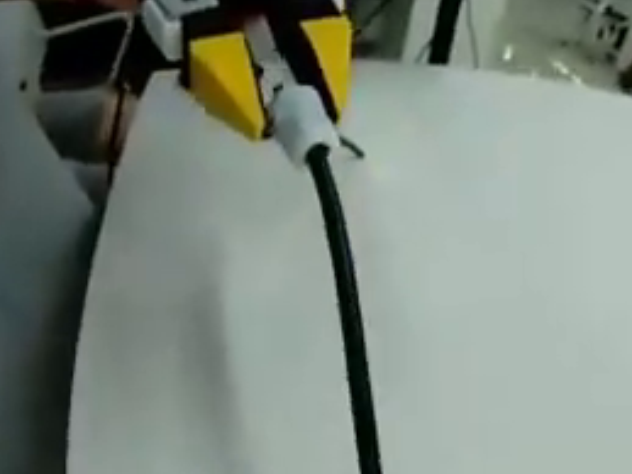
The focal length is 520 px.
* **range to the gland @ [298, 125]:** 177 millimeters.
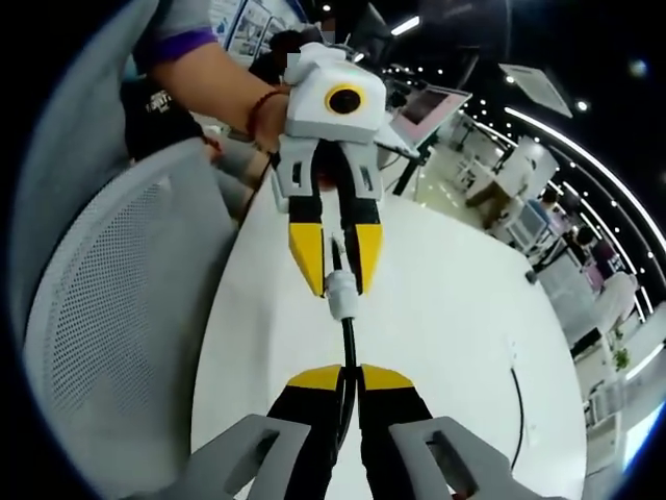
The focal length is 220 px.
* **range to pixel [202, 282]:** 254 millimeters.
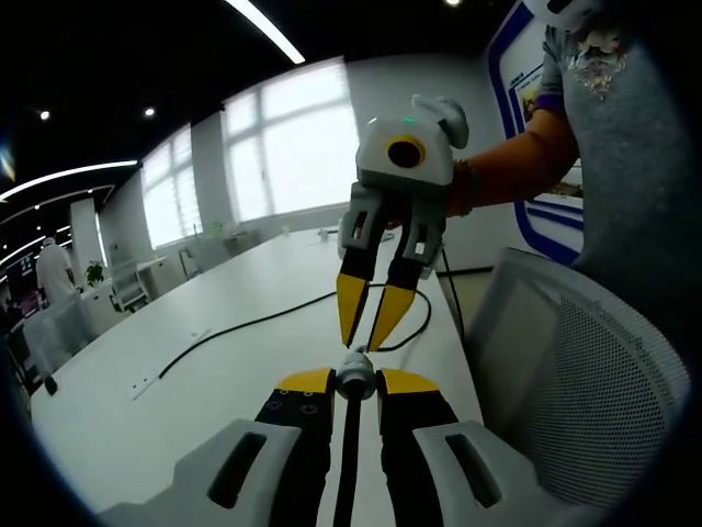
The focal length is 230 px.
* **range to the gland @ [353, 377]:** 101 millimeters.
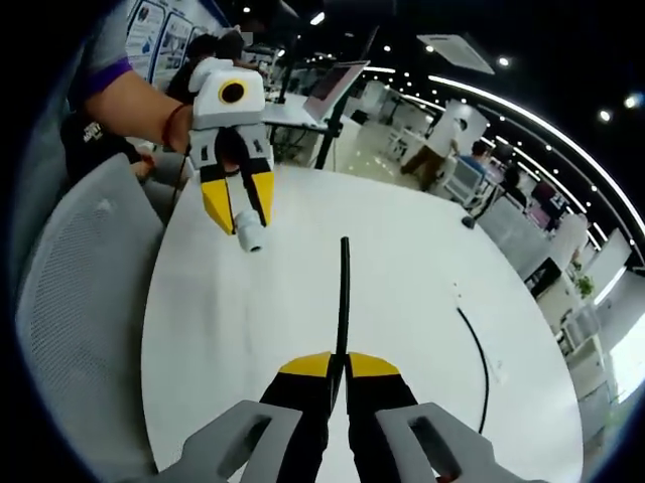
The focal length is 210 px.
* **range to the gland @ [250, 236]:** 147 millimeters.
